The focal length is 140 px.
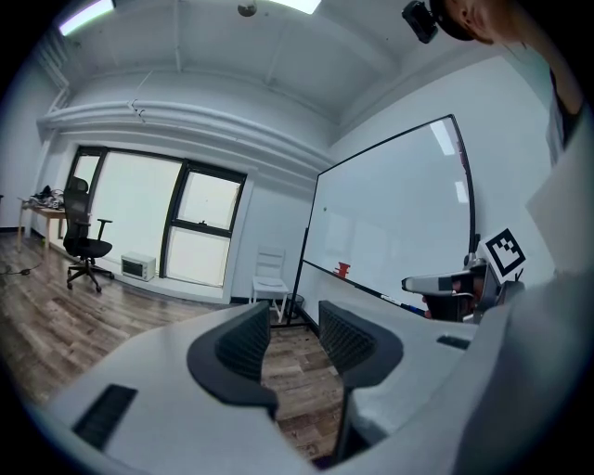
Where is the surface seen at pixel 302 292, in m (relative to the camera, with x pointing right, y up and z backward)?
(0.087, -0.836, -1.894)

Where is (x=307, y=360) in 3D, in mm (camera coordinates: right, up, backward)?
(105, -1131, -998)

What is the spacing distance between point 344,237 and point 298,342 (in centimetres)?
117.0

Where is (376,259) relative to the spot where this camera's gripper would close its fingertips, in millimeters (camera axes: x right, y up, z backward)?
(422, -84, -575)

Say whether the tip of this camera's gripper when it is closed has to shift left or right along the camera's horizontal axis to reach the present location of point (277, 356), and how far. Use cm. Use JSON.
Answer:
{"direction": "left", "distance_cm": 17.2}

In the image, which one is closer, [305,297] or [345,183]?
[345,183]

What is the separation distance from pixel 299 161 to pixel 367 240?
1491 mm

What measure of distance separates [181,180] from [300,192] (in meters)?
1.723

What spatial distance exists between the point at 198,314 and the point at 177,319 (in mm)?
238

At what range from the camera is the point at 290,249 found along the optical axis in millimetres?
1978

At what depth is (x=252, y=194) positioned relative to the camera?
176.3 centimetres

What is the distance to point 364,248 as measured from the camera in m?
0.774

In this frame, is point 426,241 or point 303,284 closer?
point 426,241

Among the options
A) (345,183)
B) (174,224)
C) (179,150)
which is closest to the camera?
(345,183)

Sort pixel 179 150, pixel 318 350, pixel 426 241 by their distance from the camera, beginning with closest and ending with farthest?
pixel 426 241 → pixel 318 350 → pixel 179 150

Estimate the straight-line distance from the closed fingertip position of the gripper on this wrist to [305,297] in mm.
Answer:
1859

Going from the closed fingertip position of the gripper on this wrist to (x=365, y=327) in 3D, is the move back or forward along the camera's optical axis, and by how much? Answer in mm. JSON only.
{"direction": "back", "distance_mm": 49}

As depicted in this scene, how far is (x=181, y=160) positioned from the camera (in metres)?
1.548

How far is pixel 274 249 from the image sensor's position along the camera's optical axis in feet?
6.171

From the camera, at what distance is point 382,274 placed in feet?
2.074

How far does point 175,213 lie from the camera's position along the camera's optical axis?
1598 millimetres

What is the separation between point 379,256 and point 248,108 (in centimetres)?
230.3

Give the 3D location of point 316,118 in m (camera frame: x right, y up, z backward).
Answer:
(0.332, 1.908, -1.923)

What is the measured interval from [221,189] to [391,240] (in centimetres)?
208.2

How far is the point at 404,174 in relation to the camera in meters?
0.605

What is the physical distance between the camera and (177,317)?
1.069m

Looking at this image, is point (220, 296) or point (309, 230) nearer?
point (309, 230)
